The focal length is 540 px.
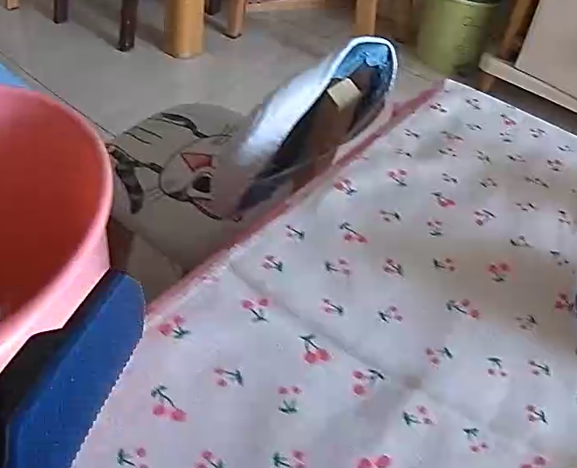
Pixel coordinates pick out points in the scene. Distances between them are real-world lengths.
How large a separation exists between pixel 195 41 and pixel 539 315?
4.209ft

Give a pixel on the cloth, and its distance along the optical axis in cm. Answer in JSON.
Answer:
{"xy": [361, 418], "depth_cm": 23.4}

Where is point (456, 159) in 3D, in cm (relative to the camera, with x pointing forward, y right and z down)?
(39.1, 12.7, -5.5)

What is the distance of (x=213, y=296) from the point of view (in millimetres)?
276

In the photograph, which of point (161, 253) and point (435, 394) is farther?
point (161, 253)

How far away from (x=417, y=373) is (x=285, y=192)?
27.0 centimetres

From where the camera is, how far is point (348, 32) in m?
1.632

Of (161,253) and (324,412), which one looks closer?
(324,412)

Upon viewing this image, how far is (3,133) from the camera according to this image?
1.021 ft

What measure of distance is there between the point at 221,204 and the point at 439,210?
0.181 m

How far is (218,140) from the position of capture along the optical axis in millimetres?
697

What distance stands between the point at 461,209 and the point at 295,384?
0.175 metres

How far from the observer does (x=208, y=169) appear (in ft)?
2.137

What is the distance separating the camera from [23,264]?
0.350m

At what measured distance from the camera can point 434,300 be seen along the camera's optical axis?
0.290m

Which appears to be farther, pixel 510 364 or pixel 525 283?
pixel 525 283

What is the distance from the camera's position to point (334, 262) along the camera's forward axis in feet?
0.994

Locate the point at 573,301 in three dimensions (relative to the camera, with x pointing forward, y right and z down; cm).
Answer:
(29.5, 17.0, 4.8)
